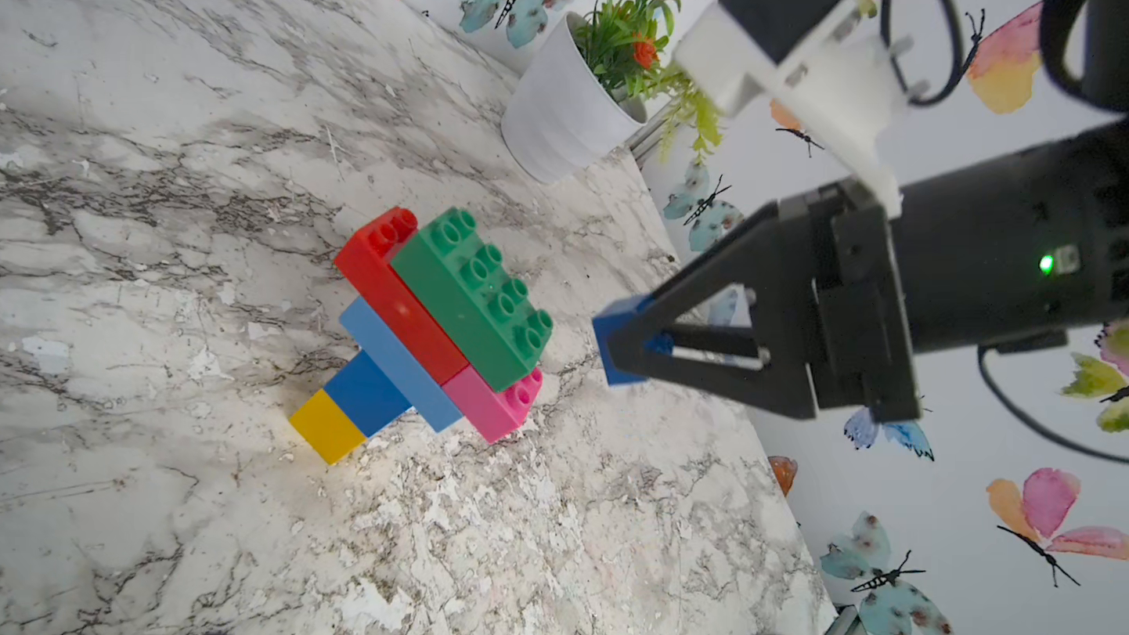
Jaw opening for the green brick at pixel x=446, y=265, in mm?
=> 32 mm
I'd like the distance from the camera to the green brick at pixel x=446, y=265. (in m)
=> 0.19 m
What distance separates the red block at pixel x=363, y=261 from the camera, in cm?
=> 20 cm
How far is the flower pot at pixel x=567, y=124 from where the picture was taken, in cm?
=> 52 cm
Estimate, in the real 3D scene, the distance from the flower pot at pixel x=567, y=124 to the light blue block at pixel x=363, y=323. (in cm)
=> 39 cm
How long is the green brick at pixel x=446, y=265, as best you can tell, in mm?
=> 63 mm
